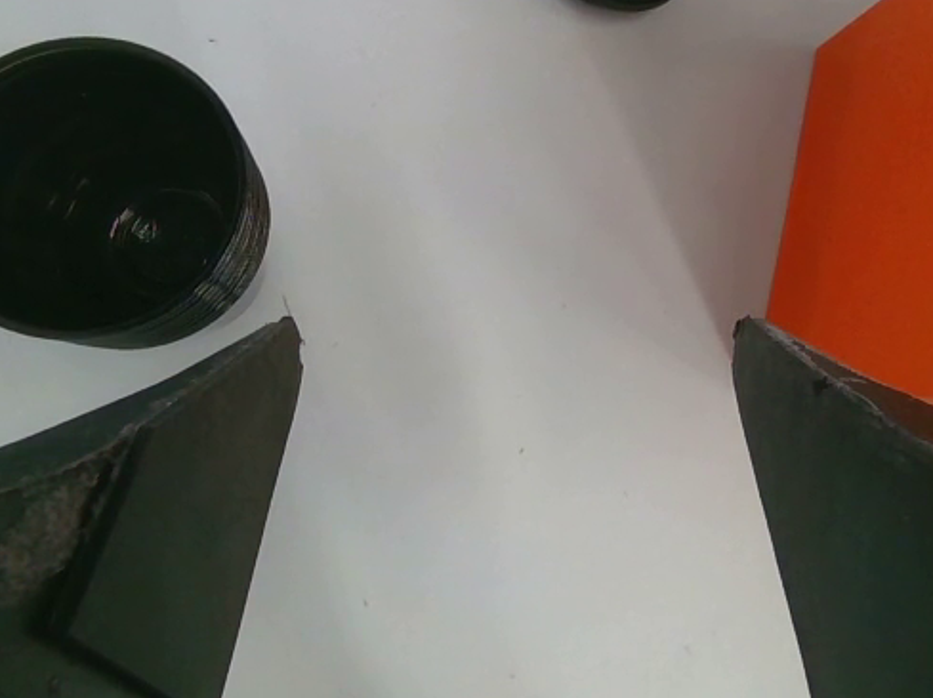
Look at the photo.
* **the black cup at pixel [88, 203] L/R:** Left.
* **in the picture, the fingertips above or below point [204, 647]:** Above.
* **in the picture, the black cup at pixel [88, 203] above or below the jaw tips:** Above.
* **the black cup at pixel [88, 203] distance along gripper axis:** 5 inches.
